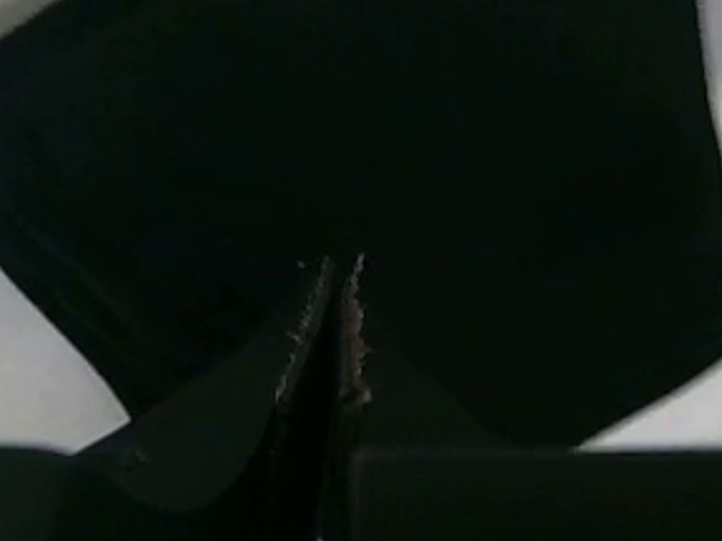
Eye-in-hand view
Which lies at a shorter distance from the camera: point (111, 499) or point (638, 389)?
point (111, 499)
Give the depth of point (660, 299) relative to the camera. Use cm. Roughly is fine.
30 cm
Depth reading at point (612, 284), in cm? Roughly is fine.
28 cm
